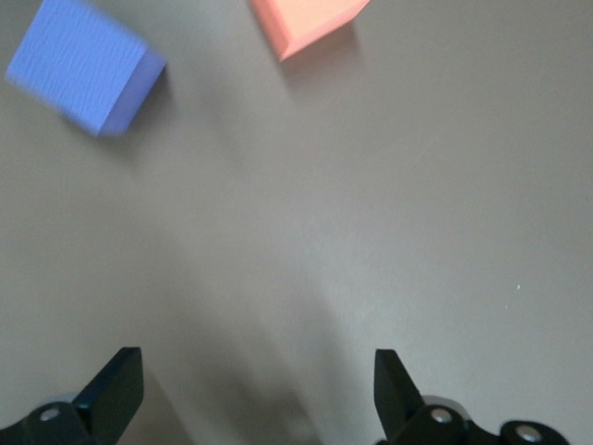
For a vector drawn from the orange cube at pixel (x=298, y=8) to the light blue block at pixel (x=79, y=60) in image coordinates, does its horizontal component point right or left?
left
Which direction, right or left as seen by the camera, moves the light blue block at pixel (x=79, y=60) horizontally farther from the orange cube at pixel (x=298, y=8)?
left
